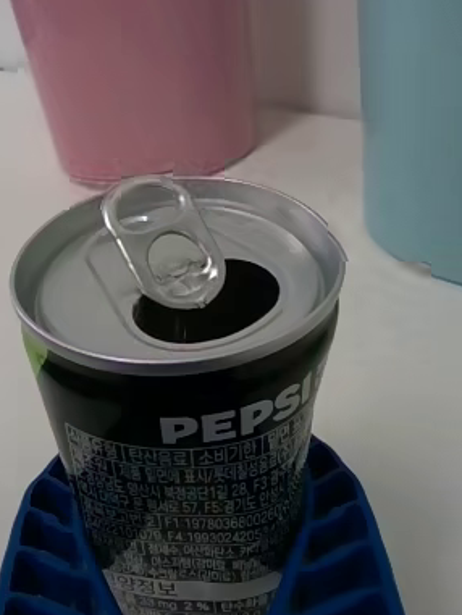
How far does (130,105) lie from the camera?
1.266ft

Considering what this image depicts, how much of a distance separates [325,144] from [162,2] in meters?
0.151

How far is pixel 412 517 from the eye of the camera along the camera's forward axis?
201 mm

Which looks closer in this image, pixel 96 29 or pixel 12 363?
pixel 12 363

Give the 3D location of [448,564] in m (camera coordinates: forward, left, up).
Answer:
(0.188, -0.061, -0.073)

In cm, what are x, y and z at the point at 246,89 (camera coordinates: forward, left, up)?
(42.7, -1.0, 14.9)

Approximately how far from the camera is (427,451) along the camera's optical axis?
0.221 meters

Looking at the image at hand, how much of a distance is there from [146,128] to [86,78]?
4.8cm

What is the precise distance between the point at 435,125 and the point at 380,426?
0.405ft

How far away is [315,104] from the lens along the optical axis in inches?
19.24

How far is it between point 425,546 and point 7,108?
0.575 meters

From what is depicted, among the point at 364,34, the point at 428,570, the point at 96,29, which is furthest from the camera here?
the point at 96,29

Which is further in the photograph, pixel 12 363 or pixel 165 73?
pixel 165 73

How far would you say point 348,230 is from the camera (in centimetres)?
34.5

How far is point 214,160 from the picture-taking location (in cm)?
42.6

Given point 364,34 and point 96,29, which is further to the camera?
point 96,29

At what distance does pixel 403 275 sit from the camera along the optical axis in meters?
0.305

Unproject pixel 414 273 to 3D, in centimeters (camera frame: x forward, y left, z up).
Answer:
(30.6, -8.6, 1.6)

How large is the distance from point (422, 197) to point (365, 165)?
0.142 ft

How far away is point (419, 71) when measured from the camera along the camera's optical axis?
25.2 cm

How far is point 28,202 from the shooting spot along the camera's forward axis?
42.3 centimetres

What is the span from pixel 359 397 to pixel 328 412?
0.014 m

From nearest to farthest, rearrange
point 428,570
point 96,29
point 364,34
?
point 428,570 → point 364,34 → point 96,29
